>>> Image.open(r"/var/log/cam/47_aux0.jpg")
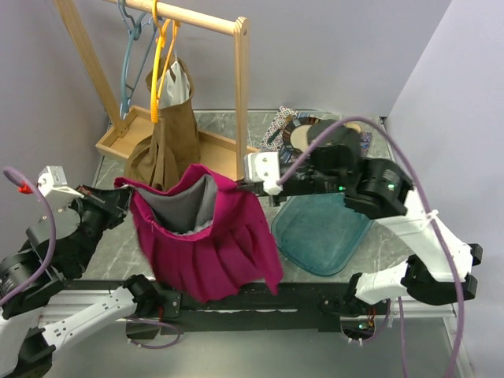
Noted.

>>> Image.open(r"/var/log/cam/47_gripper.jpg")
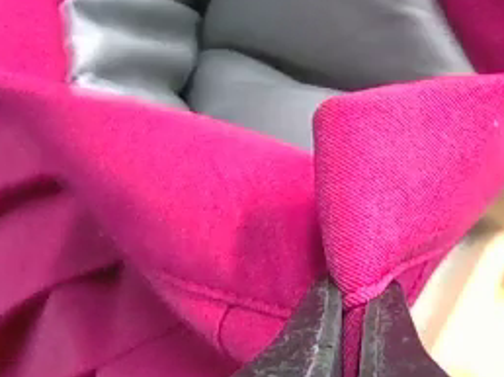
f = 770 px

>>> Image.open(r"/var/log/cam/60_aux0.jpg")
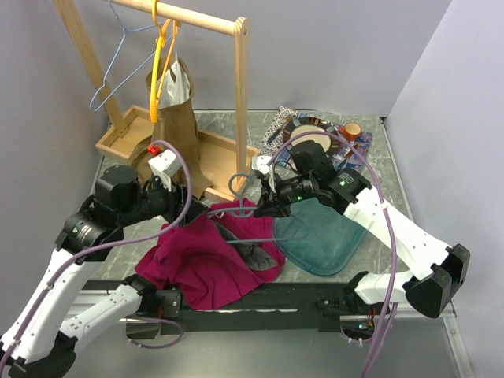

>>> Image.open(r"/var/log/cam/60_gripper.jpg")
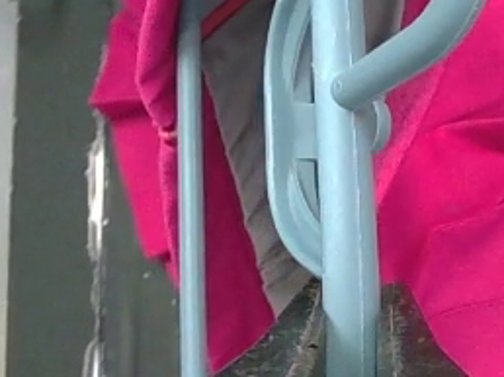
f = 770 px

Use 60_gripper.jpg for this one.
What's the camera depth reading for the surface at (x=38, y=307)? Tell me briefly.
Looks like 44.4 centimetres.
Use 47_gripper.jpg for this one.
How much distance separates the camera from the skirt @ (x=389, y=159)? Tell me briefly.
It's 13.7 centimetres away.
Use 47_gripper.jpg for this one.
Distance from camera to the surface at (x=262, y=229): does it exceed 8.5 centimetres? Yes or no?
Yes.
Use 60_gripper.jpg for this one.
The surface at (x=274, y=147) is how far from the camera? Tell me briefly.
That's 14.3 centimetres.
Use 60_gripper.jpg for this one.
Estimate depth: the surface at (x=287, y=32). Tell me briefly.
Approximately 14.8 centimetres.
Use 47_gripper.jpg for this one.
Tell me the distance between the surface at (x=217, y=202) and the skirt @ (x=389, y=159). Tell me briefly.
Around 3.7 centimetres, point to point.
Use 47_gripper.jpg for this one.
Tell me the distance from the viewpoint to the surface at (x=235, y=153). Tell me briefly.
15.8 centimetres from the camera.
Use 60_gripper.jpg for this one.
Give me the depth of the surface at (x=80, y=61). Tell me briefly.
Estimated at 46.5 centimetres.
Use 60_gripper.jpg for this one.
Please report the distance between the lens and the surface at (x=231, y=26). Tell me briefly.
That's 19.8 centimetres.
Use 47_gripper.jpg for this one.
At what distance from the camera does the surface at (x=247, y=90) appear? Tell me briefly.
I'd say 24.7 centimetres.
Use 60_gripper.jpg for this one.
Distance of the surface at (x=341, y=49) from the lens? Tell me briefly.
I'd say 12.9 centimetres.
